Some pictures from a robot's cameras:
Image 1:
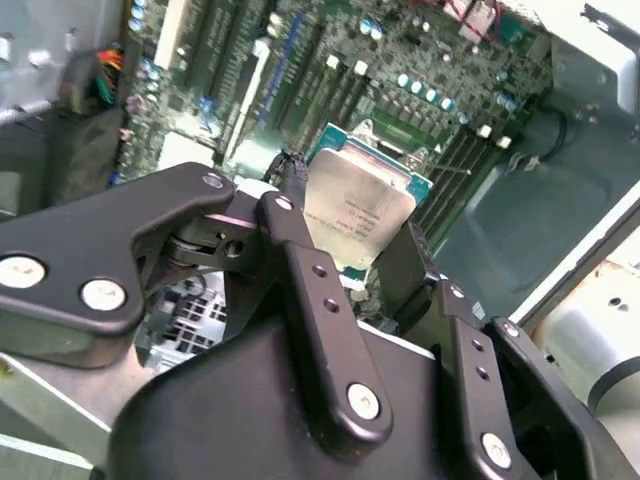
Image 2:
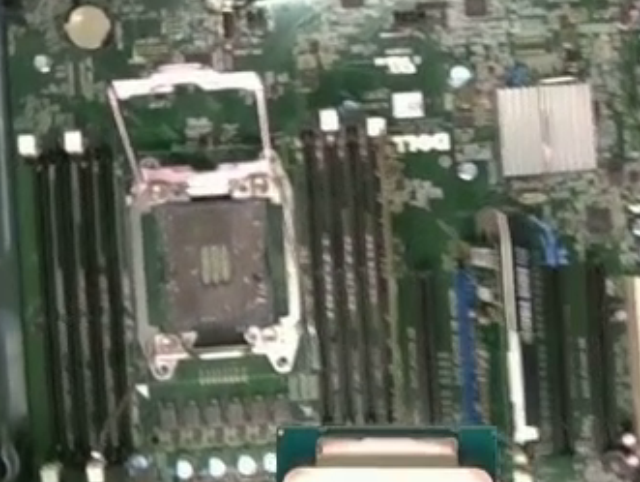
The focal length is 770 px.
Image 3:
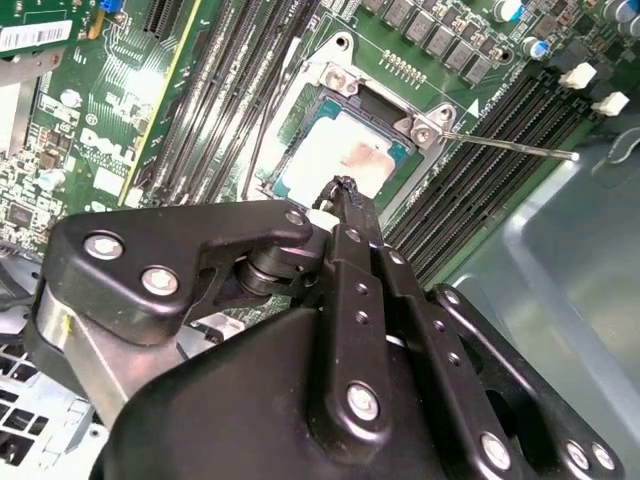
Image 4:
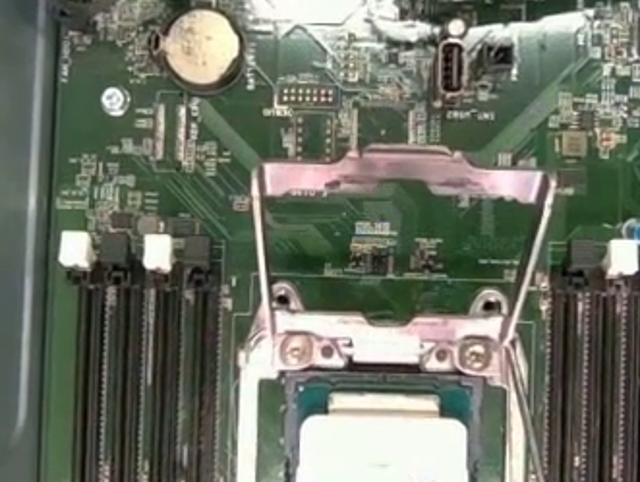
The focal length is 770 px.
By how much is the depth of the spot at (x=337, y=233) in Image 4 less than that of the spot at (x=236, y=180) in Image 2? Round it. 6in
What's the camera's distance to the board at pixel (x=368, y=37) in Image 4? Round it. 8in
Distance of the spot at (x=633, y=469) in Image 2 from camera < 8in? no
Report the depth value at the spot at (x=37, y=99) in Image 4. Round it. 8in
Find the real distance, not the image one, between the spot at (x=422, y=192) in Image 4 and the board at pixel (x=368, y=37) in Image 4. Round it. 2in
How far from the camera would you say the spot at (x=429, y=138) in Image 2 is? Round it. 14in
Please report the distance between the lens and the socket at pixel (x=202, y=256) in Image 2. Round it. 14in
